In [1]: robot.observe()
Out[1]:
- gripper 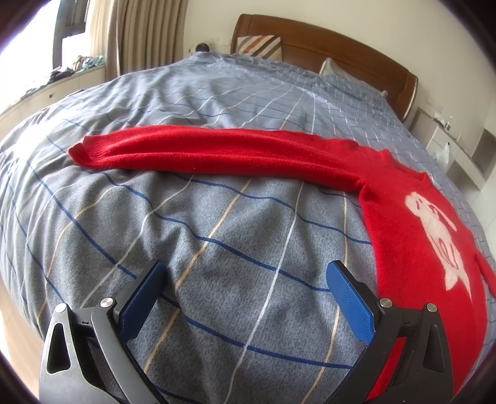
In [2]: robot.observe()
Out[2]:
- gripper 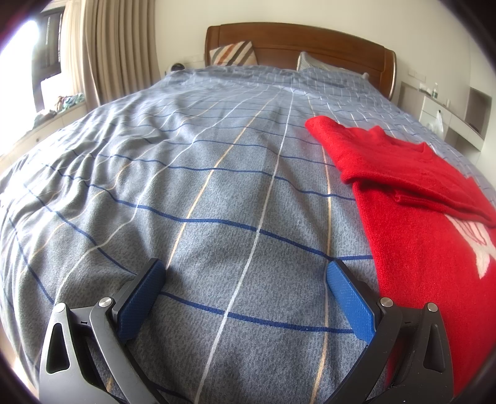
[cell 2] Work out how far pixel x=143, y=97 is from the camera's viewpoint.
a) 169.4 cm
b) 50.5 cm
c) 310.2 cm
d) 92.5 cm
b)

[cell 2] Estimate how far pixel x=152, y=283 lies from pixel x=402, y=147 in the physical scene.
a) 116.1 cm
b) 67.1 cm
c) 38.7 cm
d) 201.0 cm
c)

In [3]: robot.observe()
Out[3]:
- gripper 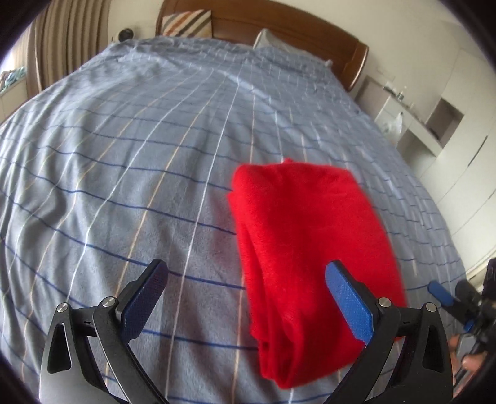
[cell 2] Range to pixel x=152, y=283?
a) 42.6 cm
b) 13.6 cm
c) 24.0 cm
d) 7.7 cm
d)

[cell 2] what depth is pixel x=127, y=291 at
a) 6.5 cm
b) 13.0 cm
a)

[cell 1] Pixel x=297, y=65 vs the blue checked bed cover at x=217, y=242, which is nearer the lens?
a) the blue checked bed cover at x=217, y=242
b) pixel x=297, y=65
a)

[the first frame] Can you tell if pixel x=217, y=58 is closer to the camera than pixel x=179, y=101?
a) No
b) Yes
a)

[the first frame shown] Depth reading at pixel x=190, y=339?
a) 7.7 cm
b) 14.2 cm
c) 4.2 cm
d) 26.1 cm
a)

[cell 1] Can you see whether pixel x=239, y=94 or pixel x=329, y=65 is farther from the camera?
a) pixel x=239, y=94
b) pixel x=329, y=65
b)

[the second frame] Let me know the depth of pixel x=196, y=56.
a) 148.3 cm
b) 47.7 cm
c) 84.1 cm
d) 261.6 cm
a)

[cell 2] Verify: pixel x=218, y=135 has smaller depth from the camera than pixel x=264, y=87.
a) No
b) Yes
b)

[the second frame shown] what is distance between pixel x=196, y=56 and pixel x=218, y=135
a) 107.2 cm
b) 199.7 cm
b)

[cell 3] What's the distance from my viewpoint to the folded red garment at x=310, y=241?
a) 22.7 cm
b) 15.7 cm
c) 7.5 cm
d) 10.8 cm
b)

